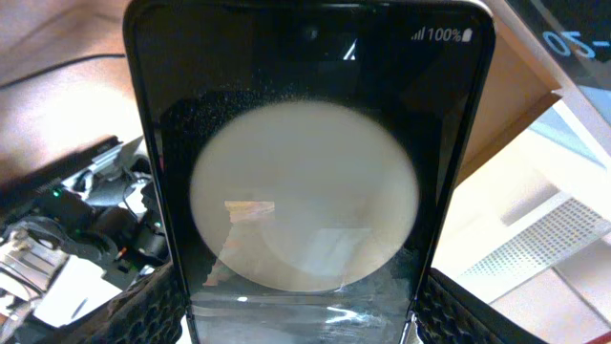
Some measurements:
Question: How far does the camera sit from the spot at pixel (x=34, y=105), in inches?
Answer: Somewhere near 13.1 inches.

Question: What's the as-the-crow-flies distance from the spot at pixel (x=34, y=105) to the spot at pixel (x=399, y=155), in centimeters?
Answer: It comes to 41.8 centimeters.

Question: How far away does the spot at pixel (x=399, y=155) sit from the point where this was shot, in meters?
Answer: 0.070 meters, roughly.

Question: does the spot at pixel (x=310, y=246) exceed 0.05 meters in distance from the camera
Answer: yes

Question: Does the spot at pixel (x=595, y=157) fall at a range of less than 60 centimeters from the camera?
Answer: no

